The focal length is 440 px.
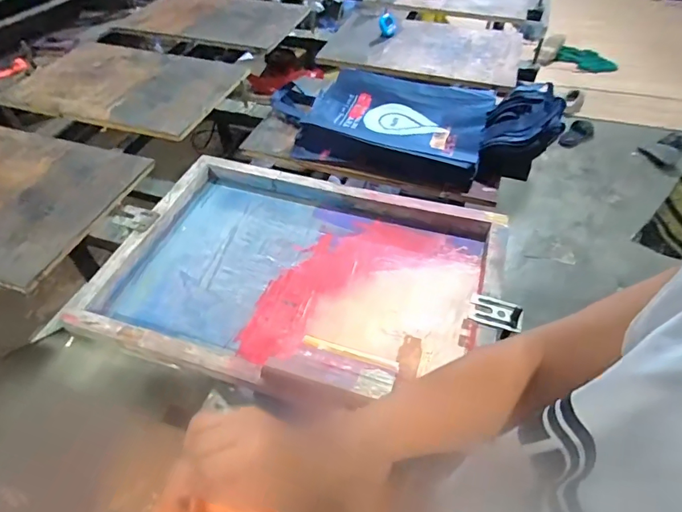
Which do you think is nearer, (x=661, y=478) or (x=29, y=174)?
(x=661, y=478)

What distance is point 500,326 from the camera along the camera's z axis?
678 mm

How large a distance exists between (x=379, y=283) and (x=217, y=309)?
0.284 metres

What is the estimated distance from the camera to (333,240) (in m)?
0.832

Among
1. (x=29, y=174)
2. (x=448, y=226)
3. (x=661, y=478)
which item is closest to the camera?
(x=661, y=478)

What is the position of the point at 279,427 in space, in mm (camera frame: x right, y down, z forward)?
(-53, 148, 379)

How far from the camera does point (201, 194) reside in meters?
0.921

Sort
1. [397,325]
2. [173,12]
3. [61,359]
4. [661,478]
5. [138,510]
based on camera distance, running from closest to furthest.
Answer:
[661,478] < [138,510] < [397,325] < [61,359] < [173,12]

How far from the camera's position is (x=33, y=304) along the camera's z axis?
1.823m

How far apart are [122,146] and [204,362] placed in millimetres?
804

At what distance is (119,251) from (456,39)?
1355mm

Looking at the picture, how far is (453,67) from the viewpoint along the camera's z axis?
135.2 cm

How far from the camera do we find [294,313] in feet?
2.403

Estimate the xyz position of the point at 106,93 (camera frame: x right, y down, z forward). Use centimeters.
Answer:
(-66.6, -46.1, 123.5)

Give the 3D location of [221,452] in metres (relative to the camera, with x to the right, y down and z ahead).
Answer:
(-0.098, 0.160, 0.356)

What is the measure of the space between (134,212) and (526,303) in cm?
183.7

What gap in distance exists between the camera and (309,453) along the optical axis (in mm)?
386

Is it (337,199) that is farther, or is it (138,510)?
(337,199)

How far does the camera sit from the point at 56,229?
92.3 cm

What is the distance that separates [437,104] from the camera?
110.9 cm

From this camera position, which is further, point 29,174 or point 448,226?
point 29,174

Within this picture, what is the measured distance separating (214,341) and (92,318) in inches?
7.67

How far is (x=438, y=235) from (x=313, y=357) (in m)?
0.364
